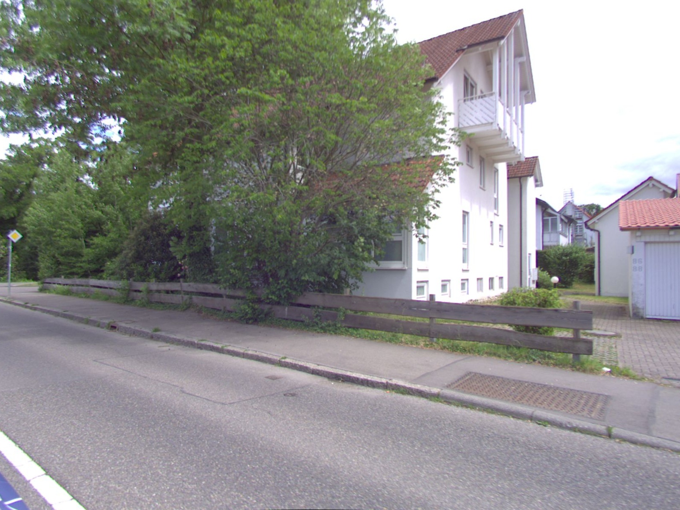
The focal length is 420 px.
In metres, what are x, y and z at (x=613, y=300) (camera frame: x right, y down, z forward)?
(11.68, 1.91, 18.89)

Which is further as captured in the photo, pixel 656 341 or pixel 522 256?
pixel 522 256

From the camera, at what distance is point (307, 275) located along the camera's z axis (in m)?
8.99

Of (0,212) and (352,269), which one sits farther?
(0,212)

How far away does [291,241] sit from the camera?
1038 cm

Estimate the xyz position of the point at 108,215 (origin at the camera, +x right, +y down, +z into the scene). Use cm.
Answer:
(-1252, -207, 2224)

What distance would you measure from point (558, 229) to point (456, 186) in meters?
25.7

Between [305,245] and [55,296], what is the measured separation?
15614 mm

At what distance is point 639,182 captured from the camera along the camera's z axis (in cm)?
2301

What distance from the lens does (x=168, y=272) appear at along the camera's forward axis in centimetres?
1606

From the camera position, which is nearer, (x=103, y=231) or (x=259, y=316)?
(x=259, y=316)

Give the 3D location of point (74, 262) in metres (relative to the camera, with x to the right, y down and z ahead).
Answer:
(-13.85, 0.38, 21.32)

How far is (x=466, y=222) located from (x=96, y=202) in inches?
757

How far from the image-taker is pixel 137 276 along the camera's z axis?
16.0 metres

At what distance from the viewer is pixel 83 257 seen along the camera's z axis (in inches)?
848

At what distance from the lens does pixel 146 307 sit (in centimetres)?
1330

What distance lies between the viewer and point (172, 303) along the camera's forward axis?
491 inches

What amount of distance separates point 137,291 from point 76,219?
8137mm

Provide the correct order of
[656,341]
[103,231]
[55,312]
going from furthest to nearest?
1. [103,231]
2. [55,312]
3. [656,341]

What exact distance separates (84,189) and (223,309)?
1631 cm

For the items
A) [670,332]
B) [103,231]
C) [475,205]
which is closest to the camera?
[670,332]

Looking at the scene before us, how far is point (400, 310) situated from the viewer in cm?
797

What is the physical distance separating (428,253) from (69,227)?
1810 cm
